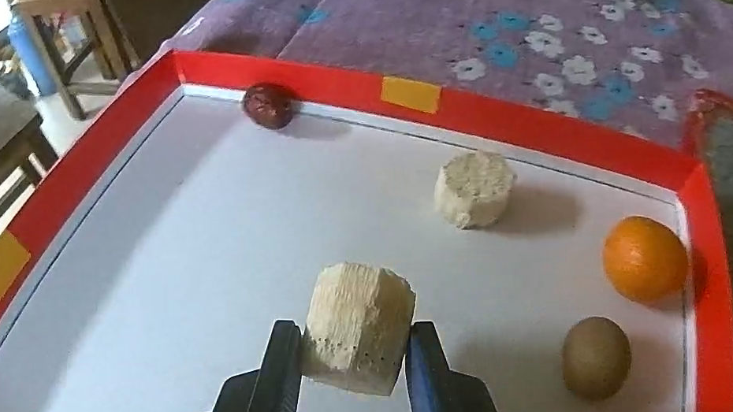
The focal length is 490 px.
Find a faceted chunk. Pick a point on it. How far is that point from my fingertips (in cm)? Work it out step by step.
Where the fingertips would meet: at (350, 349), depth ≈ 13.1 cm
Faceted chunk: at (361, 326), depth ≈ 10.9 cm
Forward = object depth - fingertip depth = 10.9 - 13.1 = -2.2 cm
Right of the fingertips ≈ 0.3 cm
Down from the fingertips ≈ -1.1 cm
Distance = √(forward² + right² + down²) = √((-2.2)² + 0.3² + (-1.1)²) = 2.5 cm
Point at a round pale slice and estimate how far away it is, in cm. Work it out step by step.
Location: (474, 189)
Edges: (469, 229), (478, 150)
Span in the image = √((478 - 469)² + (229 - 150)²) = 80 px
True span ≈ 3.0 cm
Distance = focal length · true span / span in the image = 490 · 3.0 / 80 = 18.4 cm
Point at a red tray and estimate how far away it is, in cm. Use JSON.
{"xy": [708, 274], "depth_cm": 14.4}
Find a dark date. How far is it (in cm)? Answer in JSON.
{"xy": [267, 105], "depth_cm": 21.1}
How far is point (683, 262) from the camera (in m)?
0.142
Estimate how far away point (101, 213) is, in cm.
19.2
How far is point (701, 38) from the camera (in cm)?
27.3
